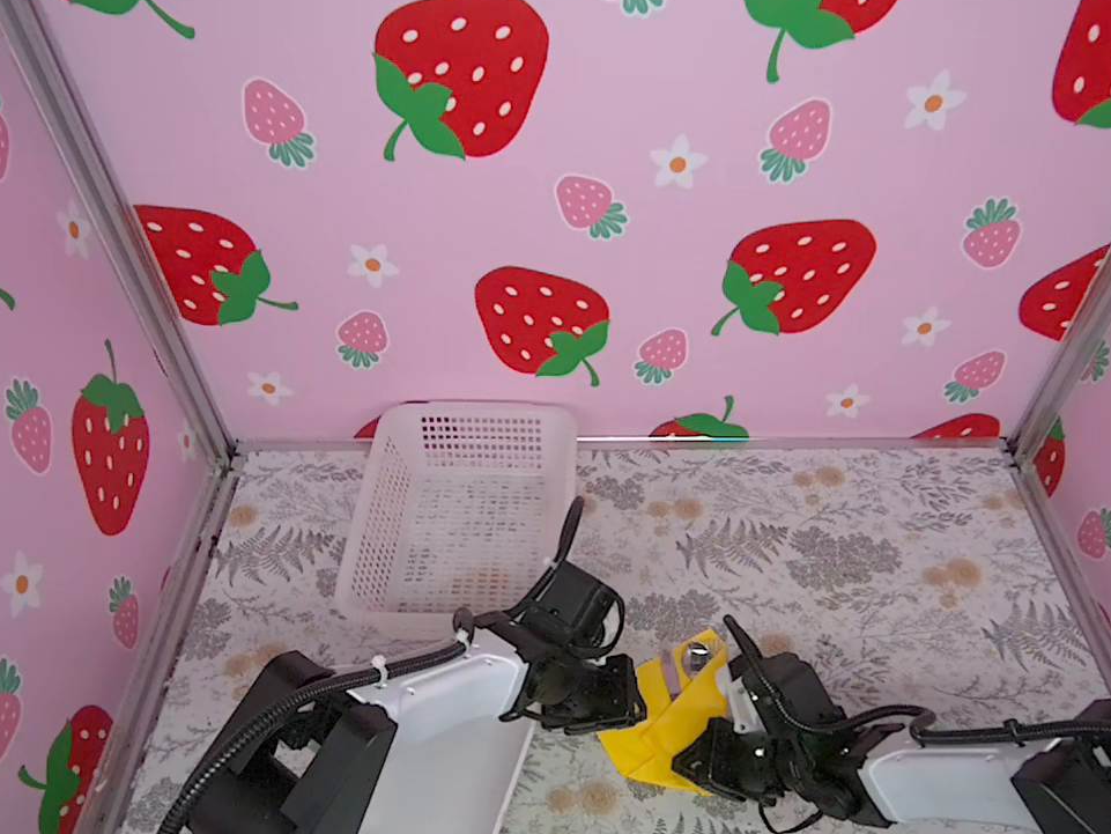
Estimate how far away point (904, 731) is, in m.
0.684
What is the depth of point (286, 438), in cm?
128.6
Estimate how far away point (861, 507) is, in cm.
117.7
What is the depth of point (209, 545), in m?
1.151
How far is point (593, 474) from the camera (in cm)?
121.2
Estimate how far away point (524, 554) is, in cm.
111.6
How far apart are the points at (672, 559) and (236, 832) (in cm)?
72.1
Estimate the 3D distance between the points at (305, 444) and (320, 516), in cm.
16.6
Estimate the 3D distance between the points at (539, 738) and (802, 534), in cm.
45.9
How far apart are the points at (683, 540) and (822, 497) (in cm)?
21.5
